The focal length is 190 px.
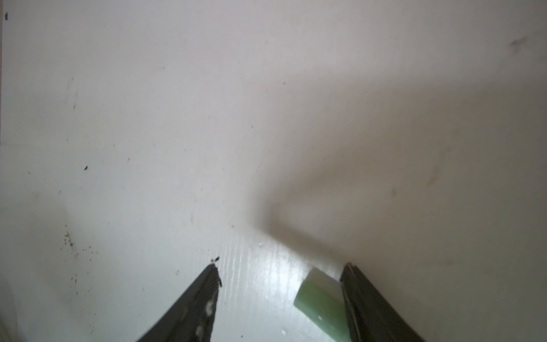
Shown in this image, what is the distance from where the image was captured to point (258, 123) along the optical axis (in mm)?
118

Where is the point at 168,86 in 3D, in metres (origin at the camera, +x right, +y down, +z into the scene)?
(-0.089, -0.060, 0.152)

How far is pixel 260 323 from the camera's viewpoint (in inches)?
4.82

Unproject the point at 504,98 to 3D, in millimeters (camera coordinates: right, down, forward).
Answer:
(85, -24, 73)

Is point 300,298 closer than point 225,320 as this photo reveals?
Yes

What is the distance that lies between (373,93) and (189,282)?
173 mm

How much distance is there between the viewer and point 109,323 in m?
0.201

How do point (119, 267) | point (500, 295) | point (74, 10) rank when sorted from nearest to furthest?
point (500, 295) → point (119, 267) → point (74, 10)

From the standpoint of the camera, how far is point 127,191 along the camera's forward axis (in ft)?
0.593

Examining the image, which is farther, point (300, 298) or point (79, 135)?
point (79, 135)

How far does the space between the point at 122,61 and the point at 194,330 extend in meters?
0.218

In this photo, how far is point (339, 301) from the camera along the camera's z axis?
0.315 ft

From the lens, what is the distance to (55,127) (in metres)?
0.252

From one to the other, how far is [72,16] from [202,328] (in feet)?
1.121

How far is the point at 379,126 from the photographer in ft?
0.298

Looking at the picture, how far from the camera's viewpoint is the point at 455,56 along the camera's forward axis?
7.9 cm
